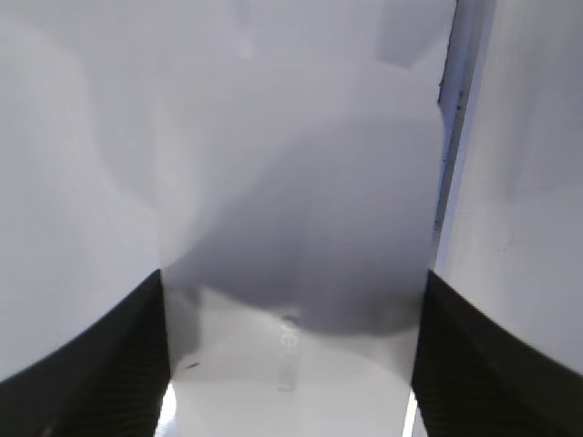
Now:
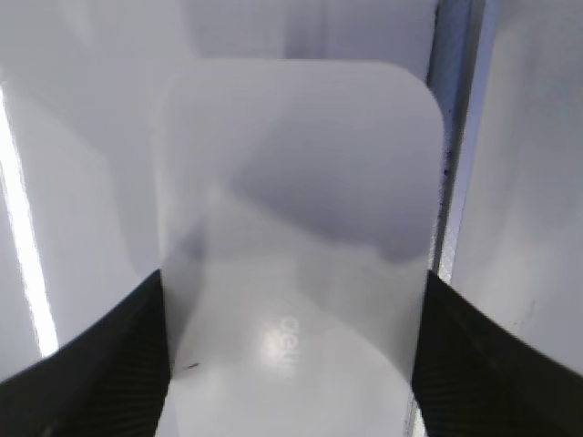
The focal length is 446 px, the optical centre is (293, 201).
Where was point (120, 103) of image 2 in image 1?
[236, 33]
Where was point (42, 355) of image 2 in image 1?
[121, 243]
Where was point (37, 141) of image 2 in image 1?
[167, 55]
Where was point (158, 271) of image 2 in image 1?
on the gripper
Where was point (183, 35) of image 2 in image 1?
out of view
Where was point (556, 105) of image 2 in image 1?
[534, 76]
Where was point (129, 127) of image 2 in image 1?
[239, 53]
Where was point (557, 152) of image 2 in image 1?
[534, 111]
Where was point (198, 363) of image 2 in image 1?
moved
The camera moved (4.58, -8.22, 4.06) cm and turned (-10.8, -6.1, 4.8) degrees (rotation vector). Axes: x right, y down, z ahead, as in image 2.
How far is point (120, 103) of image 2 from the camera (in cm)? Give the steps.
Match in image 1: (236, 33)
Lens distortion: small
Corrected for the turn = (236, 33) rotated by (10.8, 6.1, -4.8) degrees = (262, -65)
Shift in y = -65 - 103 = -168 px
Pixels from centre = -65 - 201 = -266 px
Depth = (focal length · move down - pixels from centre · move ahead) / shift = (446 · (-8.22) - (-266) · 4.06) / (-168) = (-3666.12 - (-1079.96)) / (-168) = -2586.16 / (-168) = 15.4 cm
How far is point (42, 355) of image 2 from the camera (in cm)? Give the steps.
Match in image 1: (121, 243)
Lens distortion: small
Corrected for the turn = (121, 243) rotated by (10.8, 6.1, -4.8) degrees = (174, 171)
Shift in y = 171 - 355 = -184 px
Pixels from centre = 171 - 201 = -30 px
Depth = (focal length · move down - pixels from centre · move ahead) / shift = (446 · (-8.22) - (-30) · 4.06) / (-184) = (-3666.12 - (-121.8)) / (-184) = -3544.32 / (-184) = 19.3 cm
